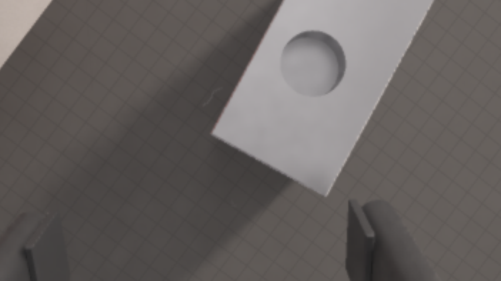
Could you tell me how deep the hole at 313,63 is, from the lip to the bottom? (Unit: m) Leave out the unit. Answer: 0.011
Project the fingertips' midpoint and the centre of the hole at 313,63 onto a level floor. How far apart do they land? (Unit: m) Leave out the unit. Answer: 0.062
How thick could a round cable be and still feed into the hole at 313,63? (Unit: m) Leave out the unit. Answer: 0.022
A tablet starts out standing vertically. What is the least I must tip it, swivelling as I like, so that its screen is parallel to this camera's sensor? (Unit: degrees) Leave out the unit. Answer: 87
